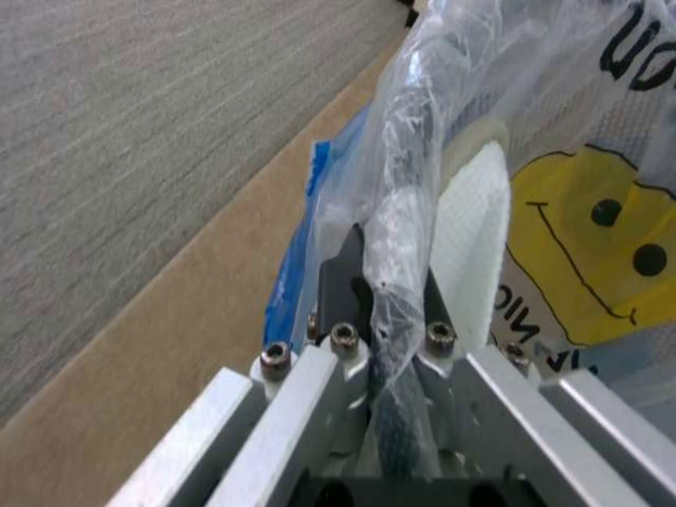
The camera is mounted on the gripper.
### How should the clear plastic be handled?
Grip gently to avoid tearing it.

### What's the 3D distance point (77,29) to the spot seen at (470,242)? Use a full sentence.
The spot seen at (470,242) lies at a distance from point (77,29) of about 0.957 metres.

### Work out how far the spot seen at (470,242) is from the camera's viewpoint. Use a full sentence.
Relative to the camera, the spot seen at (470,242) sits at a depth of 0.148 metres.

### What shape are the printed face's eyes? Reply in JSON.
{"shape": "oval"}

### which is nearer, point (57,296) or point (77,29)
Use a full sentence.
Of point (57,296) and point (77,29), the one in front from the camera's view is point (57,296).

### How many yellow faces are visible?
There is one yellow face visible.

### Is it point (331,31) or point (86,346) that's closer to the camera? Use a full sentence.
Of point (86,346) and point (331,31), the one nearer the lens is point (86,346).

